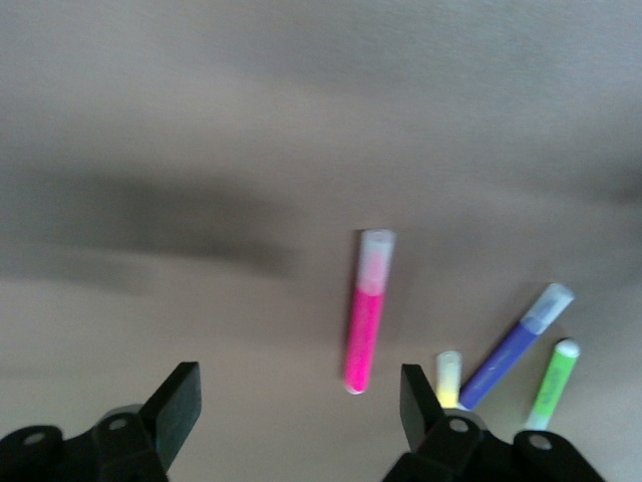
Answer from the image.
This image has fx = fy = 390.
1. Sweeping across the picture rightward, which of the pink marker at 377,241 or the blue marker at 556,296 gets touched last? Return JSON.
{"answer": "the blue marker"}
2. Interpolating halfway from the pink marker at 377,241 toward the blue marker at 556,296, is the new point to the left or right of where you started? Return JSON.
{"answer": "right"}
